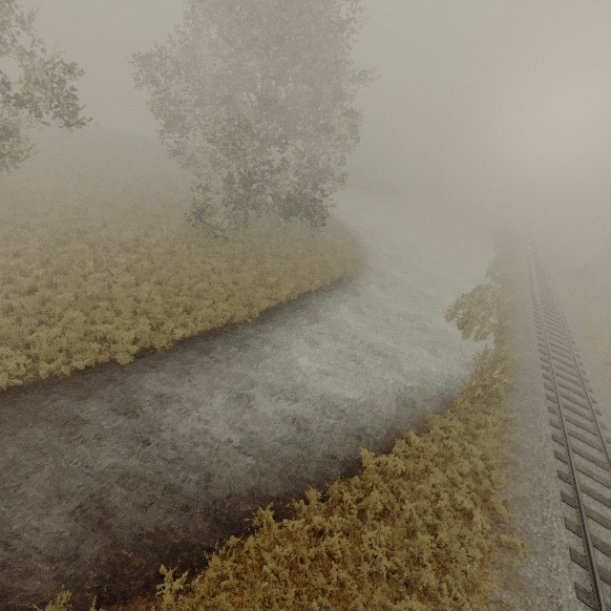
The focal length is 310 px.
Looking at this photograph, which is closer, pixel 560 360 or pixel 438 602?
pixel 438 602

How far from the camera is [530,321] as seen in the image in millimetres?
22516

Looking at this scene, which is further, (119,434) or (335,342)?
(335,342)

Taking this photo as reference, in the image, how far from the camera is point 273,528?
7.84 metres

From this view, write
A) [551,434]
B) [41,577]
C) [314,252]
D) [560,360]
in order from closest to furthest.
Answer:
[41,577] < [551,434] < [560,360] < [314,252]

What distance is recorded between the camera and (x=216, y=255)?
1984 centimetres

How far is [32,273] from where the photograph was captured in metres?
13.4

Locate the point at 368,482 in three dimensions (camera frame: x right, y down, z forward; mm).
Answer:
(2031, 5666, 9773)

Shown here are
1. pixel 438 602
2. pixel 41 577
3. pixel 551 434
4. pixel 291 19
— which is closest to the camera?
pixel 41 577

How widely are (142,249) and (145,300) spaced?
483 cm

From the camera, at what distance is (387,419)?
1225 centimetres

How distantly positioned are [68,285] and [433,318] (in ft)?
68.4

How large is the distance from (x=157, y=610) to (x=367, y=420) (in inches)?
318

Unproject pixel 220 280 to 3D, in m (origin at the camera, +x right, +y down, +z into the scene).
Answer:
(-4.87, -1.44, 17.42)

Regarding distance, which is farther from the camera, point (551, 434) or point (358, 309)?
point (358, 309)

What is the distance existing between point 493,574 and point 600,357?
19.9 m

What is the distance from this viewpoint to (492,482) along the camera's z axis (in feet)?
35.1

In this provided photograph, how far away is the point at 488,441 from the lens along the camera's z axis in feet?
38.4

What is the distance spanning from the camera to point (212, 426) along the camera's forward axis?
33.4 ft

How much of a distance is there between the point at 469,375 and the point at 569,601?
948cm
